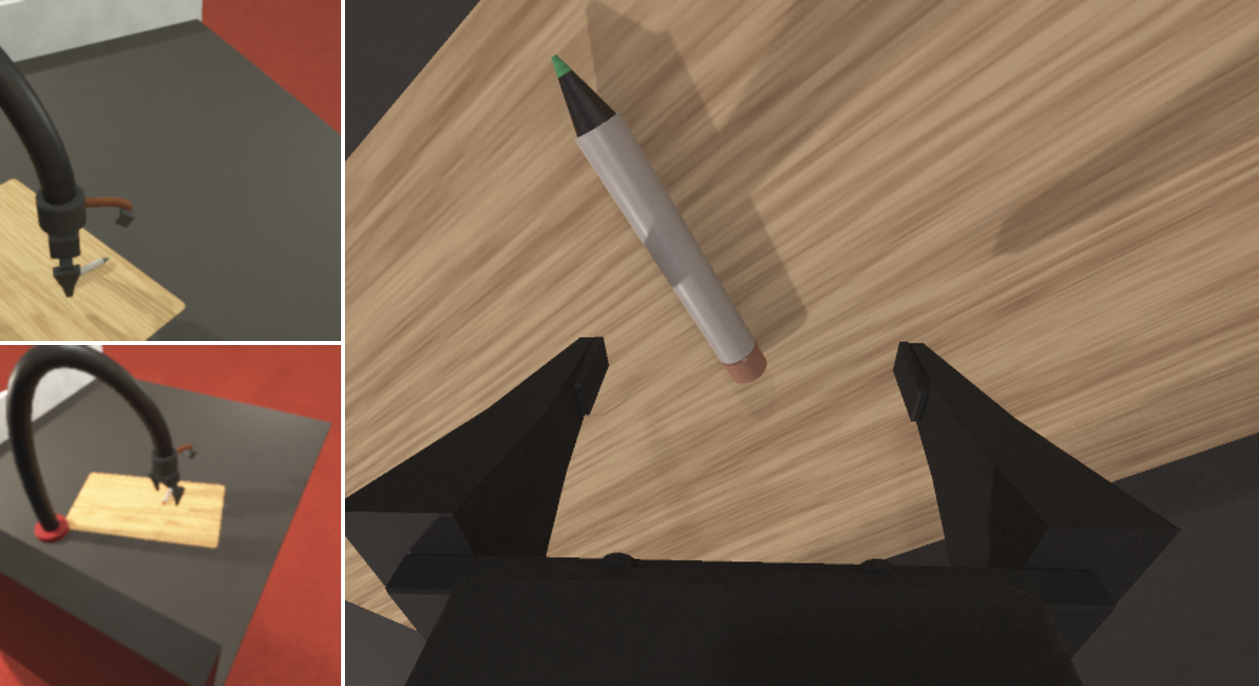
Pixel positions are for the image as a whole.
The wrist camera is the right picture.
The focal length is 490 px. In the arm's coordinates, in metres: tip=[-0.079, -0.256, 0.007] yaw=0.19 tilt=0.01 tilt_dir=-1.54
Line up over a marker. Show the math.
Marker: pixel (658, 224)
Spot straight below the gripper: (751, 315)
Offset right in the image ≈ -0.022 m
Offset up in the image ≈ 0.033 m
Image right, in the arm's axes = (cos(yaw), sin(yaw)) = (cos(0.19), sin(0.19)) = (0.982, 0.189)
Image up, in the arm's axes = (-sin(yaw), cos(yaw)) = (-0.189, 0.982)
Move = offset right * image right + offset up * image up = -0.022 * (0.982, 0.189) + 0.033 * (-0.189, 0.982) = (-0.028, 0.028) m
Goal = tip + move = (-0.079, -0.256) + (-0.028, 0.028) = (-0.107, -0.228) m
Length of the move = sqrt((-0.028)^2 + 0.028^2) = 0.040 m
Lined up before the move (within 0.02 m)? 0.040 >= 0.02, so no
